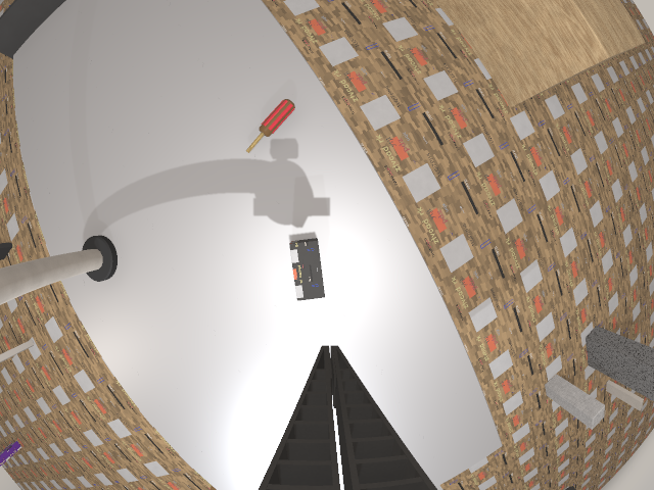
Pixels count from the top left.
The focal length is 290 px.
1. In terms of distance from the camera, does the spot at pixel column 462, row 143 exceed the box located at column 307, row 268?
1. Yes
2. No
1.
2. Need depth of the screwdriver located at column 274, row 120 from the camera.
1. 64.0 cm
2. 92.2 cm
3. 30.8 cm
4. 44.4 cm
4.
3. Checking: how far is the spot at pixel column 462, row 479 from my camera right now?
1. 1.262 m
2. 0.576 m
1.
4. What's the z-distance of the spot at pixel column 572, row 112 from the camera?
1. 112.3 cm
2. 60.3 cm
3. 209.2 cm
1.
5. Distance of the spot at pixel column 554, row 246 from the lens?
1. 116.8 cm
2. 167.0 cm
1.
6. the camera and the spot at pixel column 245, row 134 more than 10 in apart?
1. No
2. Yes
2.
